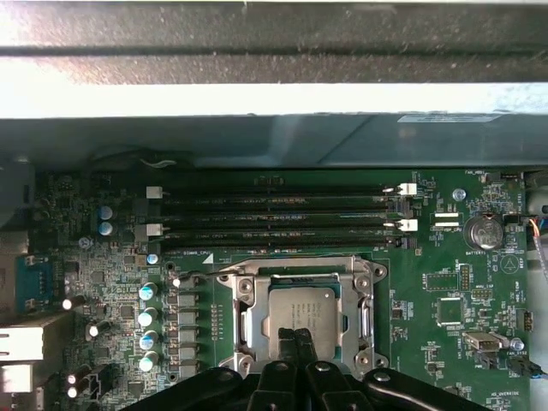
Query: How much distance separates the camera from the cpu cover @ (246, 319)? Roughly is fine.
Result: Around 8 in.
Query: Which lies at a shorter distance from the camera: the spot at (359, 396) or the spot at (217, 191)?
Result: The spot at (359, 396) is the nearer one.
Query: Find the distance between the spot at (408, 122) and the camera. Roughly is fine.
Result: Around 4 in.
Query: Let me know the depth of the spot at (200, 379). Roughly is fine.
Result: It's roughly 4 in from the lens.
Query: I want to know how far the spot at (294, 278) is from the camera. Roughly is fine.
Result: It's 8 in away.
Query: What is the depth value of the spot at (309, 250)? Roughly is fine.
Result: 8 in from the camera.
